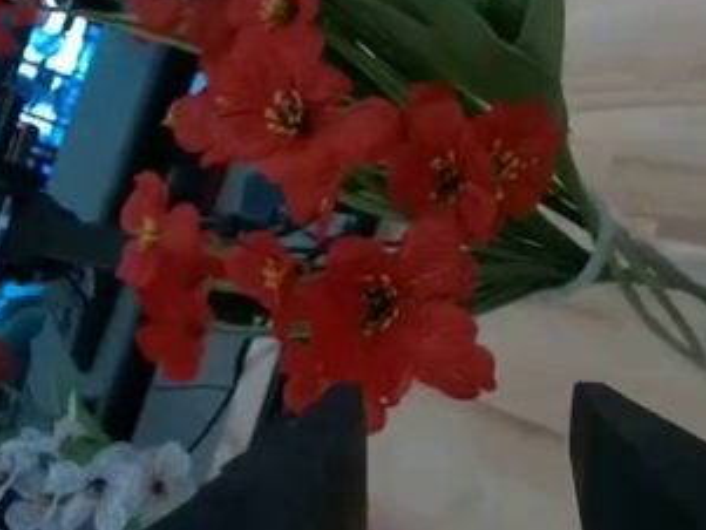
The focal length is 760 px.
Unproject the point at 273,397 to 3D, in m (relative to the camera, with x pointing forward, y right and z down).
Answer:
(0.727, -0.074, 0.126)

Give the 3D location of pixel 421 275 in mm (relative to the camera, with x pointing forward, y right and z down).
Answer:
(158, 14, 2)

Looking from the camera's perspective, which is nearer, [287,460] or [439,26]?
[287,460]

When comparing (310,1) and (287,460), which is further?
(310,1)

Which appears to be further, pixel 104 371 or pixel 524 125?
pixel 104 371

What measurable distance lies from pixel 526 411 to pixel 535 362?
3.1 cm

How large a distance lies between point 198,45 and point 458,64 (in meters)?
0.07

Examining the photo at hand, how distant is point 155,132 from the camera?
100.1 cm

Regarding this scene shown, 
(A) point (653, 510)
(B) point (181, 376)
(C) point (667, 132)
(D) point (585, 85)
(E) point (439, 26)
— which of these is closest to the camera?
(A) point (653, 510)

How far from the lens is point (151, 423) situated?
1.03 meters

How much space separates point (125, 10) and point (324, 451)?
6.99 inches

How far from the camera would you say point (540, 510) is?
43.5 cm

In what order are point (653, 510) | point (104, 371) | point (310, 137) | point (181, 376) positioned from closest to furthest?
1. point (653, 510)
2. point (310, 137)
3. point (181, 376)
4. point (104, 371)

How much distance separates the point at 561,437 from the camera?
0.44 meters

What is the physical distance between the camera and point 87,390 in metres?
1.09

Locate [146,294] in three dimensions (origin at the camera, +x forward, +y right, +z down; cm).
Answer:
(24.2, -6.4, 0.9)

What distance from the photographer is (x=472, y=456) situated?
1.633 ft

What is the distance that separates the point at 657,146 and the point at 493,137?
11.32 inches

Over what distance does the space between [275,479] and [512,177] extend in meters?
0.14

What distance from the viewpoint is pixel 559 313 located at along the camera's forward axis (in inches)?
18.42

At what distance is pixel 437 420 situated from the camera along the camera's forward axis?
0.54 meters

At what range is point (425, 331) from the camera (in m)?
0.16
